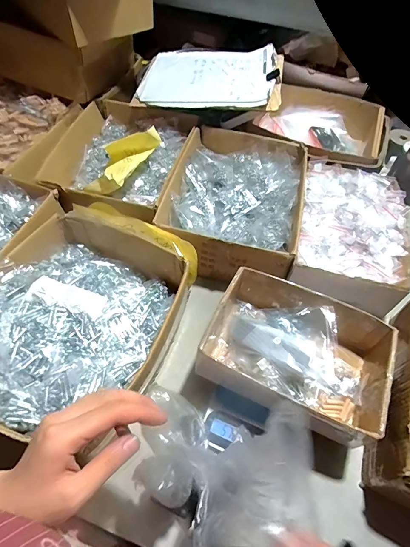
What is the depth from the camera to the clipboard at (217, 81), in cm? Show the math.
Edge pixels: (144, 74), (281, 77)
Physical size across the view ≈ 31.8 cm
Size in pixels = √((281 - 144)² + (77 - 74)²) = 137 px
Focal length ≈ 340 px
Depth = focal length × physical size / size in pixels = 340 × 31.8 / 137 = 78.9 cm
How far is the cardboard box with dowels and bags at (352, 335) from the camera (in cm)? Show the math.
Edge pixels: (214, 311), (390, 397)
Physical size across the view ≈ 29.6 cm
Size in pixels = √((390 - 214)² + (397 - 311)²) = 196 px
Depth = focal length × physical size / size in pixels = 340 × 29.6 / 196 = 51.3 cm
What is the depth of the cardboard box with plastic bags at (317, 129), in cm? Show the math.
Edge pixels: (253, 120), (381, 150)
Physical size across the view ≈ 30.7 cm
Size in pixels = √((381 - 253)² + (150 - 120)²) = 131 px
Depth = focal length × physical size / size in pixels = 340 × 30.7 / 131 = 79.7 cm
